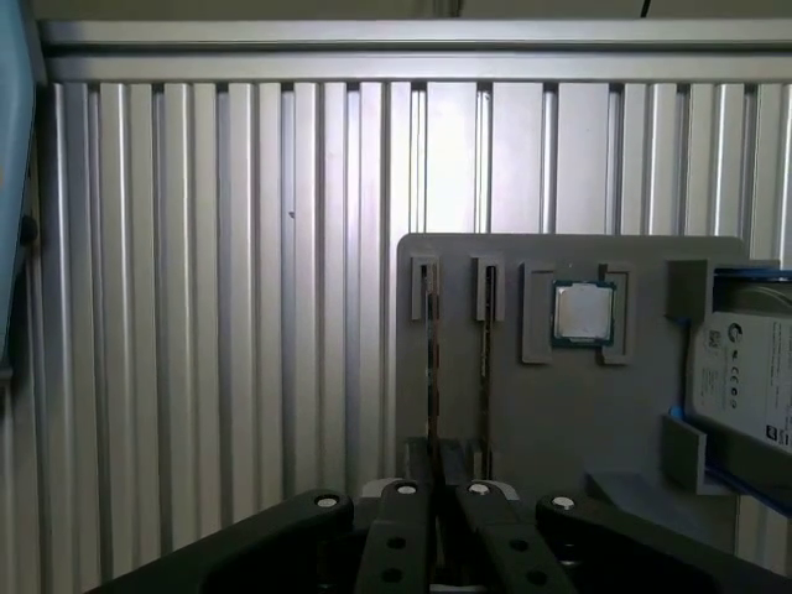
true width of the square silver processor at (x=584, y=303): 1.3 inches
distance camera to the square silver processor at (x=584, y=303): 10.9 inches
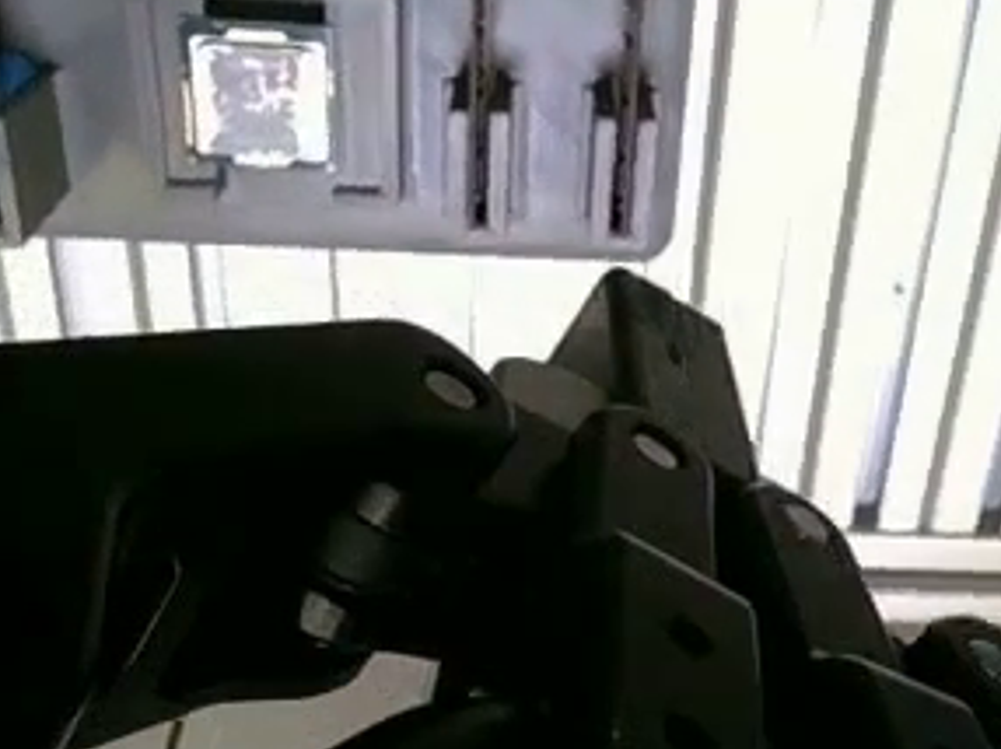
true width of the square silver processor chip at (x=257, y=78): 1.4 inches
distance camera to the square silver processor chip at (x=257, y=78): 13.3 inches
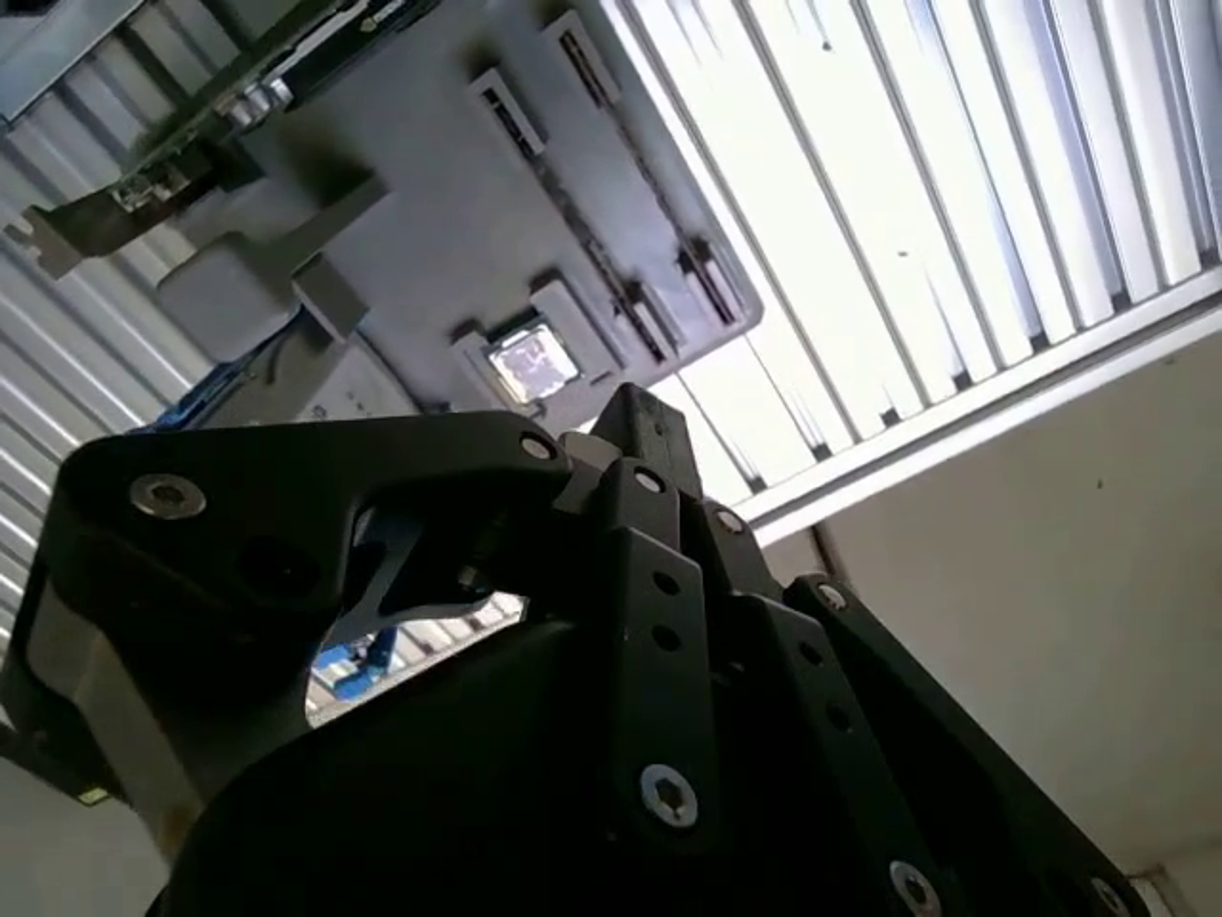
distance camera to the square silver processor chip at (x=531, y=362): 14.2 inches
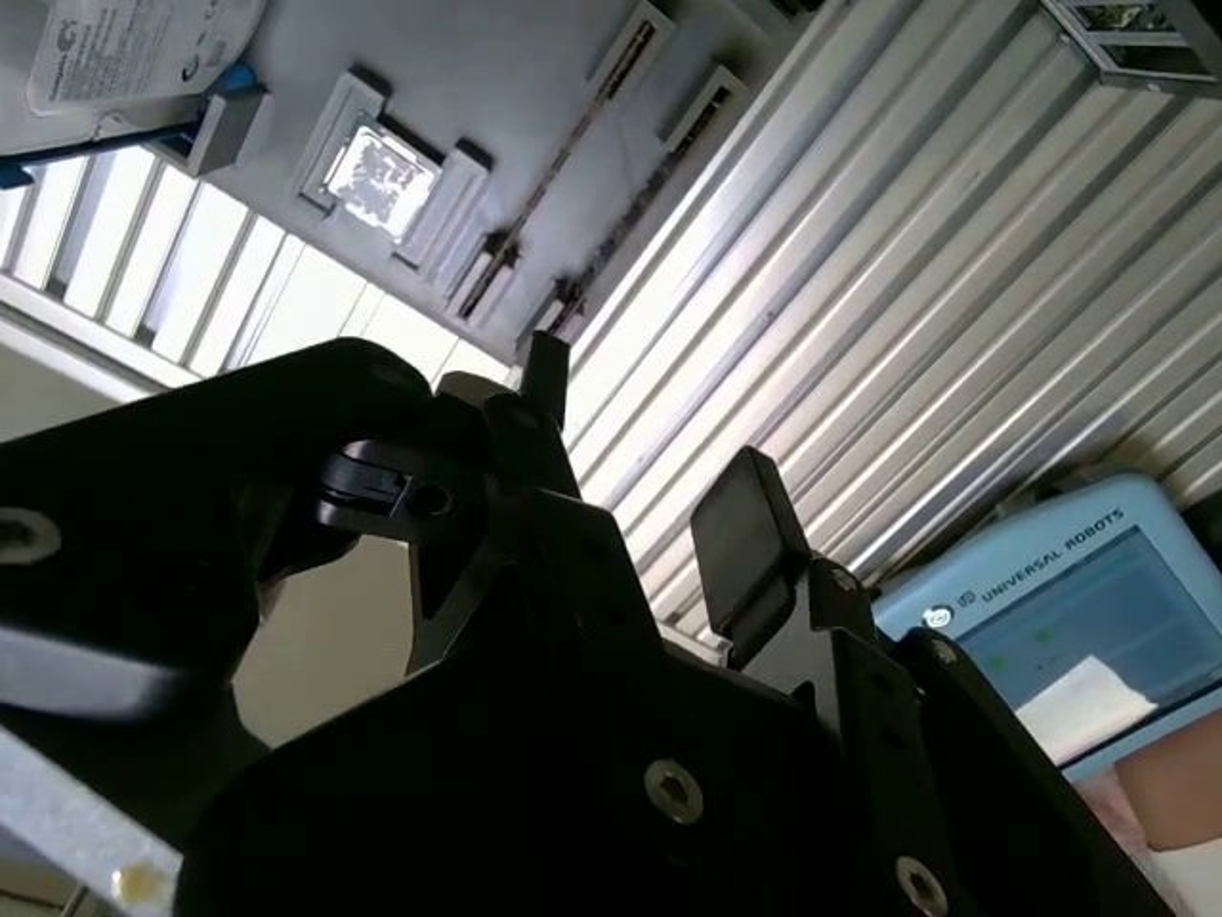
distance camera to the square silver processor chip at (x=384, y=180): 11.9 inches
